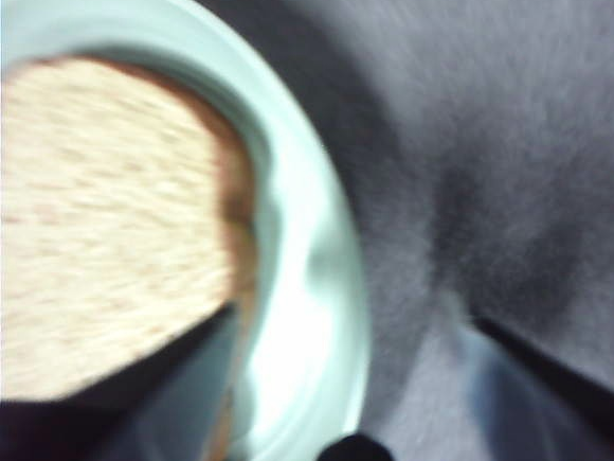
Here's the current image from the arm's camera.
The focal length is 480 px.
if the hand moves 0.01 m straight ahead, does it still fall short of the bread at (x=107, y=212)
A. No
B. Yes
B. Yes
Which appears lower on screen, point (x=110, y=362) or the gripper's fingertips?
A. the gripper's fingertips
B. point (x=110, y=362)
B. point (x=110, y=362)
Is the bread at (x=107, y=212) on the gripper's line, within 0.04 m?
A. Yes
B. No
B. No
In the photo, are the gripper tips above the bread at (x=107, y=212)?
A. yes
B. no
B. no
